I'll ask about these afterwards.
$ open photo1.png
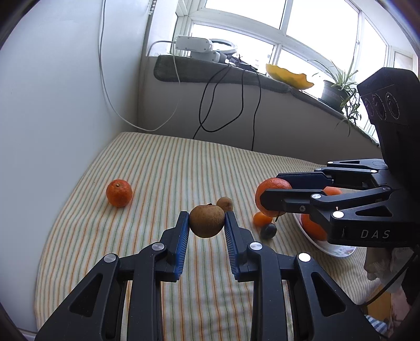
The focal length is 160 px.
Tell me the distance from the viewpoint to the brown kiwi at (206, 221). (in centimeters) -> 10.6 cm
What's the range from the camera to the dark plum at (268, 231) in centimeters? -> 19.6 cm
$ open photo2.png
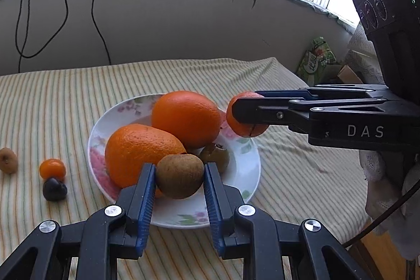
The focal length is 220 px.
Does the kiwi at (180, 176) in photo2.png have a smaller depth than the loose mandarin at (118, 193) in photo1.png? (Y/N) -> Y
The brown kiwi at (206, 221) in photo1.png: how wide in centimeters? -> 2.5 cm
